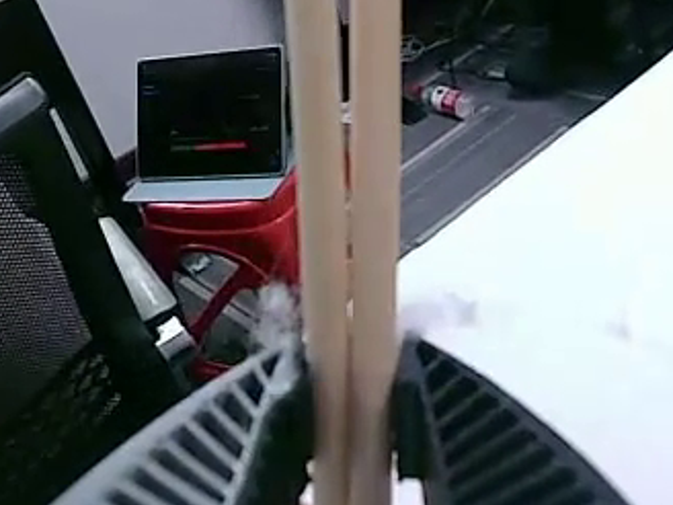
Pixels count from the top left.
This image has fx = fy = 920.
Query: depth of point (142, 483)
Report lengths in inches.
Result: Maybe 4 in.
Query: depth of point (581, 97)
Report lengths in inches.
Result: Maybe 85 in.
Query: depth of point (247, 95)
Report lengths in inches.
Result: Maybe 52 in.
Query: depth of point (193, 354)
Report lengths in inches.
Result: Maybe 31 in.
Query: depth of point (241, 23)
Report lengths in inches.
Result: Maybe 94 in.
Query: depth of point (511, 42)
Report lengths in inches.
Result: Maybe 96 in.
